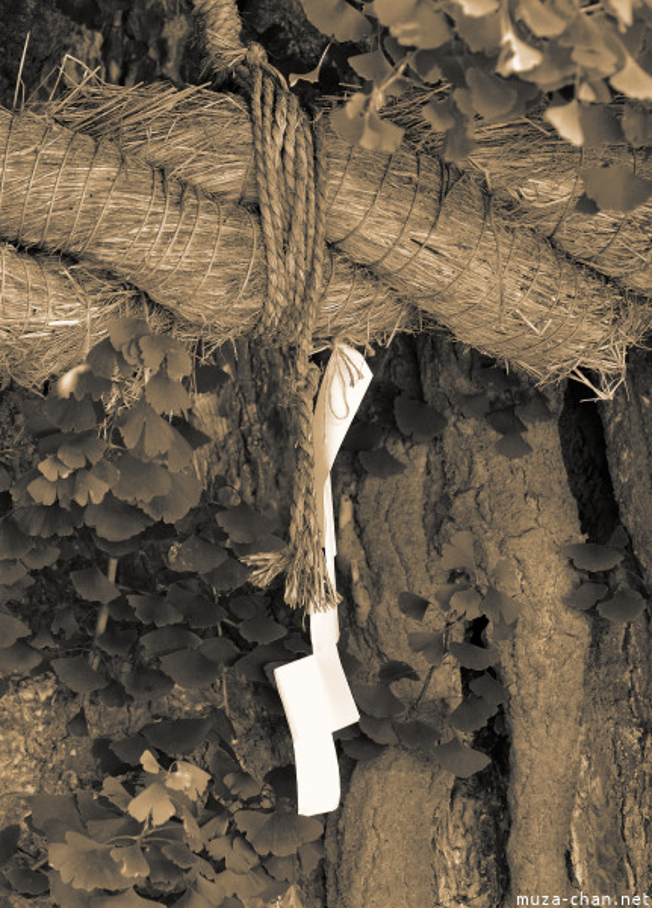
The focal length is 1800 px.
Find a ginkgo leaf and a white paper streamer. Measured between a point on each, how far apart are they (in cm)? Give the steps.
Ginkgo leaf: at (277, 830), depth: about 141.9 cm
White paper streamer: at (324, 671), depth: about 139.3 cm
Gap in the image plane: about 13.3 cm
Depth gap = 141.9 - 139.3 = 2.6 cm
Distance = sqrt(gap in the image plane^2 + depth gap^2) = sqrt(13.3^2 + 2.6^2) = 13.6 cm
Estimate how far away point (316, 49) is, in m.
1.577
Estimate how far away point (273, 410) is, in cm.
157.4
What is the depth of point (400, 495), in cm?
155.4
